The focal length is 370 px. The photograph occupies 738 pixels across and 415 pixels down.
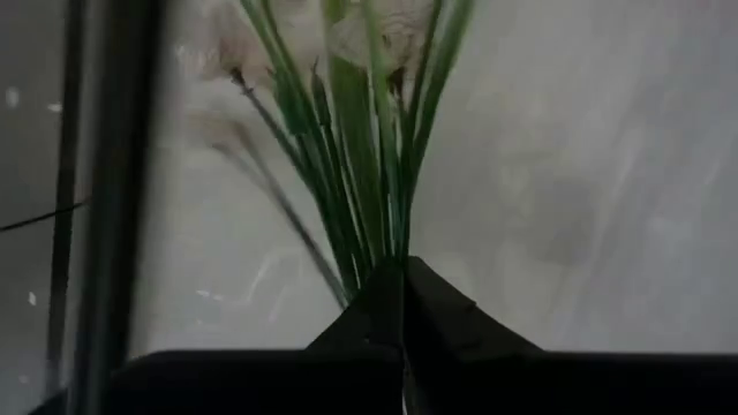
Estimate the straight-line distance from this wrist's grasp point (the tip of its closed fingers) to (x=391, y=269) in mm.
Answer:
16

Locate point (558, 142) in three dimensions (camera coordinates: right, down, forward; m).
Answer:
(0.072, -0.026, 0.143)

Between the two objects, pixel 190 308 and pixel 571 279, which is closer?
pixel 571 279

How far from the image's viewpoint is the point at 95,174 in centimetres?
17.9

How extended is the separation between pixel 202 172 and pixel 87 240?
72 mm

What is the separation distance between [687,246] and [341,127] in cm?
13.7

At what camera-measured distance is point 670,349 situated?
0.482ft

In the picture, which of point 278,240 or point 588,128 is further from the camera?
point 278,240

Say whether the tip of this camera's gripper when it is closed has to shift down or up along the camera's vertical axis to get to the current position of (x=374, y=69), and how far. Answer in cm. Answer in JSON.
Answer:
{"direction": "up", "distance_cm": 6.9}

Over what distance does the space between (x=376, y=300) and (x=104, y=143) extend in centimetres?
17.0

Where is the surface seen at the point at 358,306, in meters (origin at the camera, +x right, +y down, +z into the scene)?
(-0.003, 0.019, 0.074)

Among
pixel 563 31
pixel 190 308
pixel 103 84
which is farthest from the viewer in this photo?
pixel 190 308

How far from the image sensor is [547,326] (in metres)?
0.156

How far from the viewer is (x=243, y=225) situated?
0.180 metres

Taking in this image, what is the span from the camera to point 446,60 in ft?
0.463

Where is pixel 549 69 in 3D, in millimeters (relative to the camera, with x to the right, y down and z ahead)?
(67, -53, 139)

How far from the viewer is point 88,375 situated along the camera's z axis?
0.206 meters

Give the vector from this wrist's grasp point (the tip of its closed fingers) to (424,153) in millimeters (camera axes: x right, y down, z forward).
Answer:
(12, -42, 42)

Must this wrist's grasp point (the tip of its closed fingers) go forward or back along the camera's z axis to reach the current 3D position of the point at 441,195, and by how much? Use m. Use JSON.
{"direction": "forward", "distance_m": 0.047}

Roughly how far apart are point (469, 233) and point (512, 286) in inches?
1.13

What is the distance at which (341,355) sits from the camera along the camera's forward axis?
0.036 metres

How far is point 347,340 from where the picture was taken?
0.060 meters

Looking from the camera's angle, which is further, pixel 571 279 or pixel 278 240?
pixel 278 240

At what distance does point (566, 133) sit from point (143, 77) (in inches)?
7.37

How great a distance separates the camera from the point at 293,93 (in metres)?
0.146

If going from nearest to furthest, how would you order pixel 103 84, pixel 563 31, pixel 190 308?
pixel 563 31 < pixel 103 84 < pixel 190 308

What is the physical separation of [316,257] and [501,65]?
113mm
